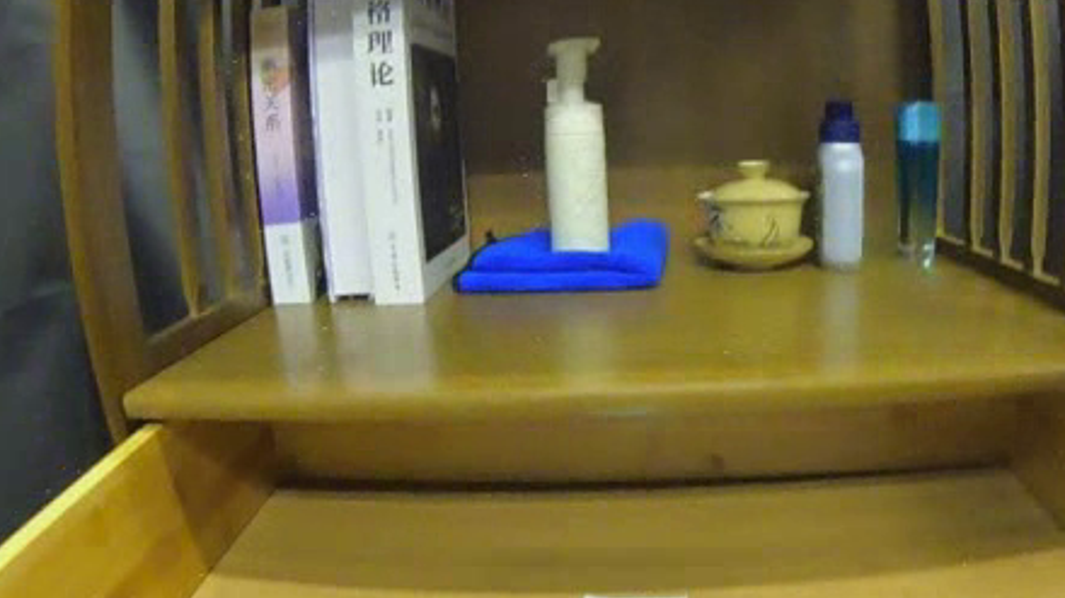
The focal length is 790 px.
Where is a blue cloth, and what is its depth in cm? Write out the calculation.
Position in the image: (521, 265)
Edges: (472, 259), (665, 253)
Size in pixels = √((665 − 472)² + (259 − 253)²) = 193 px
Real size ≈ 13.4 cm
Distance from the camera = focal length × real size / size in pixels = 790 × 13.4 / 193 = 54.8 cm
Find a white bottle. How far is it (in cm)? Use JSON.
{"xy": [574, 119], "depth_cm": 54.0}
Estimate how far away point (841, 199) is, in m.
0.545
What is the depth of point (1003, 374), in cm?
34.2
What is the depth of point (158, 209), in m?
0.896
